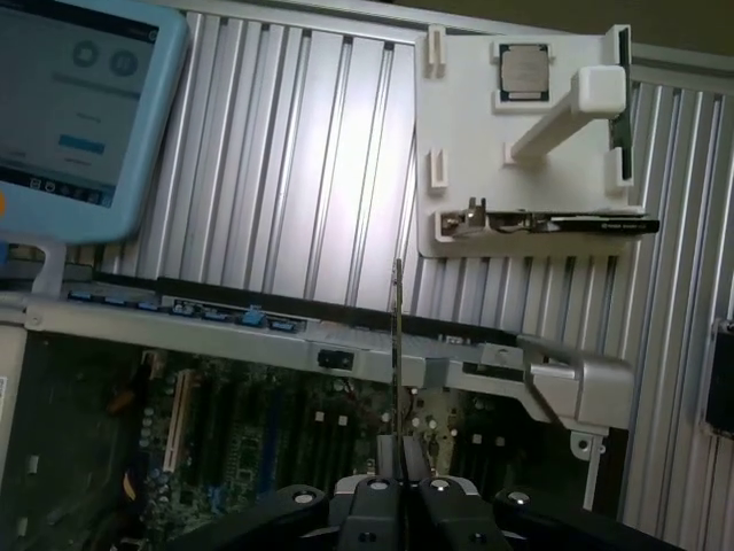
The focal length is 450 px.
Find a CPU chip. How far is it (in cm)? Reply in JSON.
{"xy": [522, 68], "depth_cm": 40.7}
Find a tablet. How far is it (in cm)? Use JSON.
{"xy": [69, 103], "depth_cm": 38.9}
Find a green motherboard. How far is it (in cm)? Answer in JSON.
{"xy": [240, 431], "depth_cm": 39.8}
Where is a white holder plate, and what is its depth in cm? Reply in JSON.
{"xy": [471, 149], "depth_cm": 41.8}
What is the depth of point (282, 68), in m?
0.426
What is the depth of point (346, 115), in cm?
42.5
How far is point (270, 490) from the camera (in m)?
0.395
